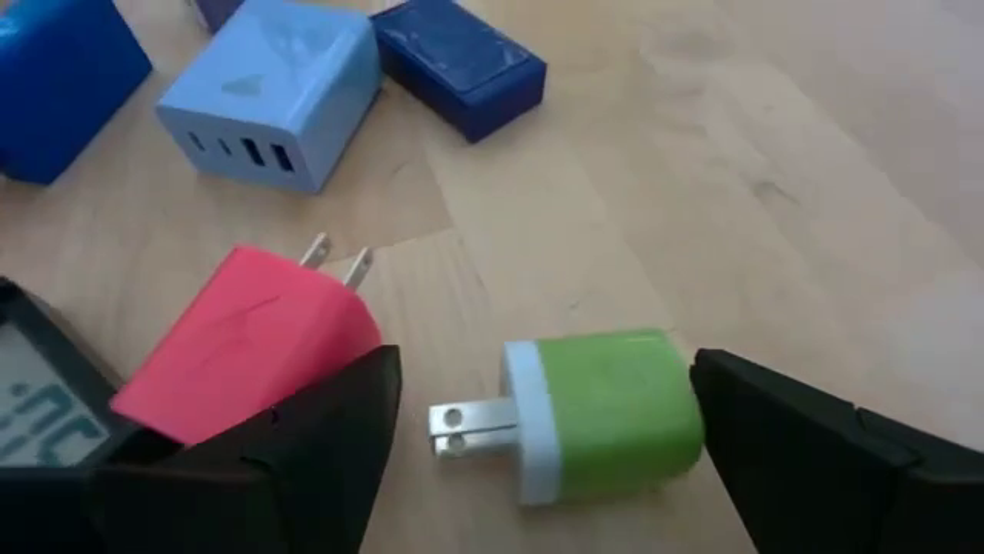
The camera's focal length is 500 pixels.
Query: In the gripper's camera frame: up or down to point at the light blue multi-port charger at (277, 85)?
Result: Up
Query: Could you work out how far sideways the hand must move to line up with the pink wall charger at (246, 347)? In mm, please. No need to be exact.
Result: 58mm to the left
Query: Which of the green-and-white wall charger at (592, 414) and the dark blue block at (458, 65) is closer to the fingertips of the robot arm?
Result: The green-and-white wall charger
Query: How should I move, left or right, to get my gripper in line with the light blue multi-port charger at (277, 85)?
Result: Left
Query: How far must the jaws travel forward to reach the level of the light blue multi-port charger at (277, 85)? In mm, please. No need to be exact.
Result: 62mm
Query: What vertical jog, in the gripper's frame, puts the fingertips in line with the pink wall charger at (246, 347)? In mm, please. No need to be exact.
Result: 10mm up
